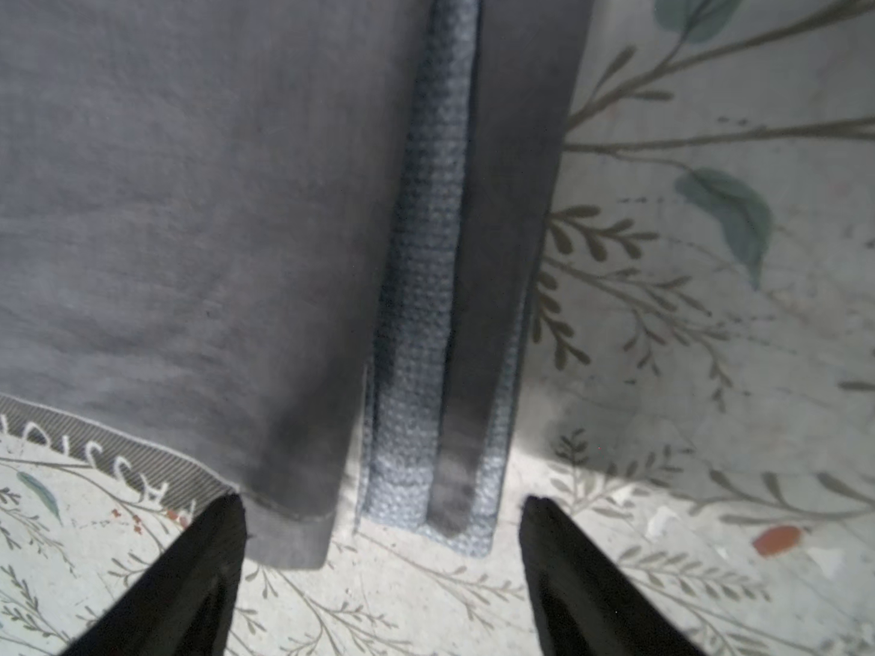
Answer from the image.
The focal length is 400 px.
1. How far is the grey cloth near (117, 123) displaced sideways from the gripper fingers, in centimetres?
6.4 left
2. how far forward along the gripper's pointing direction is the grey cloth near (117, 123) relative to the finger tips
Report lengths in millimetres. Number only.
37
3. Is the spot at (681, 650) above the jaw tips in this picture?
no
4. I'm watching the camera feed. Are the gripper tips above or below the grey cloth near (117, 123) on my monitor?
below
